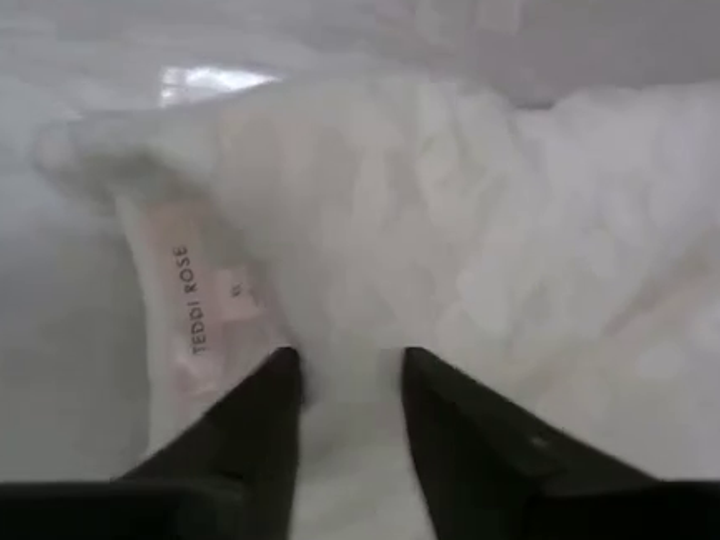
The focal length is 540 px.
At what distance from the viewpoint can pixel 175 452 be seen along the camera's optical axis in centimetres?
6.2

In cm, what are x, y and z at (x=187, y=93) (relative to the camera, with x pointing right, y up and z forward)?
(-4.6, 4.6, 13.8)

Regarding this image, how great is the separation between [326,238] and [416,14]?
0.253ft

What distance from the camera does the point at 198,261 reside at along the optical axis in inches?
4.78

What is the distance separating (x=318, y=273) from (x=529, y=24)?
106 mm

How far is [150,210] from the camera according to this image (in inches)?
4.71

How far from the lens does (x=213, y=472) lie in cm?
5.8

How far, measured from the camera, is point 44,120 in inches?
5.02

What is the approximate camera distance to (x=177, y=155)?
0.11m

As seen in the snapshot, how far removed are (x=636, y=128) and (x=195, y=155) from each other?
11.9 centimetres

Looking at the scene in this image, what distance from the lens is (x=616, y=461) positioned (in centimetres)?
6.6

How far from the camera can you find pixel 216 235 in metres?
0.12

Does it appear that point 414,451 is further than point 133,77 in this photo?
No

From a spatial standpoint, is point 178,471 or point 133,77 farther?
point 133,77

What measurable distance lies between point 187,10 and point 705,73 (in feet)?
0.55

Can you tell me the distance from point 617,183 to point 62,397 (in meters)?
0.16

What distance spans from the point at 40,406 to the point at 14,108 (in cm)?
7.8

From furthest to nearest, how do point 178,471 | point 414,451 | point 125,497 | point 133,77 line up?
point 133,77 > point 414,451 > point 178,471 > point 125,497

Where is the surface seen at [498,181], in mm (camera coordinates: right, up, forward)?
(34, 22, 139)

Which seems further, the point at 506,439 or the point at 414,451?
the point at 414,451

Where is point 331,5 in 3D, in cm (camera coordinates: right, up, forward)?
(-0.8, 7.2, 14.7)

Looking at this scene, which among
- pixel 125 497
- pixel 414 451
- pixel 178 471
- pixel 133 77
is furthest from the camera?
pixel 133 77

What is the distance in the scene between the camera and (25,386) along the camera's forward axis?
0.437 ft
